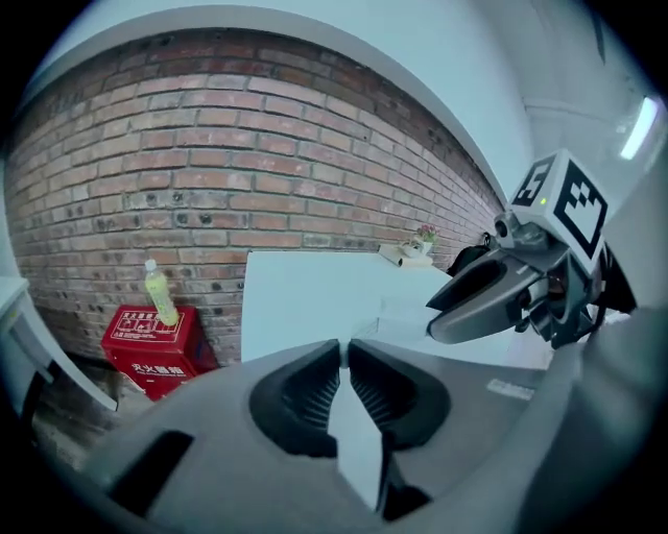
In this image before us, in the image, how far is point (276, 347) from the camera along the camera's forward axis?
0.685 ft

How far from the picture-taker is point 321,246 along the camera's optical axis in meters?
0.583

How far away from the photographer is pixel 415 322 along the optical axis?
133mm

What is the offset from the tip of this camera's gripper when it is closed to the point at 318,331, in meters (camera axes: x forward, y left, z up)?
(0.149, 0.043, -0.062)

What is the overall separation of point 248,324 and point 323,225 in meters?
0.406

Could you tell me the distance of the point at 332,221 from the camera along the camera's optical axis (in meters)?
0.556

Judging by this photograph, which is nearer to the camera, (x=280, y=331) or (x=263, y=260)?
(x=280, y=331)

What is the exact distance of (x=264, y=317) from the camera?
256mm

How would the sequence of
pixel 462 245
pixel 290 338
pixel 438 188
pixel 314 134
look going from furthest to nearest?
pixel 462 245 → pixel 438 188 → pixel 314 134 → pixel 290 338

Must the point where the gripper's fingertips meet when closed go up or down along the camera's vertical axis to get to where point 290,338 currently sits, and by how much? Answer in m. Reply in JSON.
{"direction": "down", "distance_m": 0.065}

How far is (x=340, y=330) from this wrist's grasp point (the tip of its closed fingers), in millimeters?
176

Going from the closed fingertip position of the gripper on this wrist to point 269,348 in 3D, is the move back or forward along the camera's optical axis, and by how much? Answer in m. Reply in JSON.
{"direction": "forward", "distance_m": 0.094}

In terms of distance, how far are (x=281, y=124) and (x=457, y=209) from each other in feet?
3.632

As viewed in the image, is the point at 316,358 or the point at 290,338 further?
the point at 290,338

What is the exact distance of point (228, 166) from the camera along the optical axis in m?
0.338

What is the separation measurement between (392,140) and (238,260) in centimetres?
71.6

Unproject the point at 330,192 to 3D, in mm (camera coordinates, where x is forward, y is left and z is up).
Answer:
(504, 29, 244)

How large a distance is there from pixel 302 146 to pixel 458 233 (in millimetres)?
1197

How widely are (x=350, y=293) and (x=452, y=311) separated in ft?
0.924

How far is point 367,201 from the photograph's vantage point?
1.907 ft

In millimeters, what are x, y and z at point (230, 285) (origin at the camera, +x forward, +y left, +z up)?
(485, 381, -73)

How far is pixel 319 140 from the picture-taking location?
410 millimetres

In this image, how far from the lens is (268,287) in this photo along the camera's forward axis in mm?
334

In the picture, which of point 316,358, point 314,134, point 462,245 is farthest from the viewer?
point 462,245

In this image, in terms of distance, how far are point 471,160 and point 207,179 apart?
139.6cm

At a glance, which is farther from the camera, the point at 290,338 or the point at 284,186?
the point at 284,186

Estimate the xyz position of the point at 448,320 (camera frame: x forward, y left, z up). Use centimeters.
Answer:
(11.0, -8.9, -4.6)
